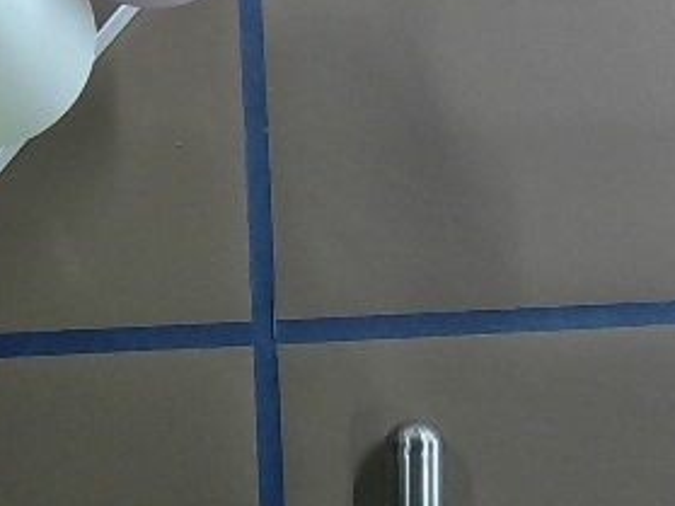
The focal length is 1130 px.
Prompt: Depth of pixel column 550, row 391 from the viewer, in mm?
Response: Around 452 millimetres.

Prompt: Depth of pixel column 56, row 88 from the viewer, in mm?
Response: Around 368 millimetres.

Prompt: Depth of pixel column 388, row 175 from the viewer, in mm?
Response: Around 464 millimetres.

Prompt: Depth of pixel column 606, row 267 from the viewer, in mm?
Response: Around 460 millimetres.

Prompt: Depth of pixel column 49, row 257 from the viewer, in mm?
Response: Around 454 millimetres.

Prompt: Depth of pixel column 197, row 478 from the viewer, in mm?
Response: Around 442 millimetres.

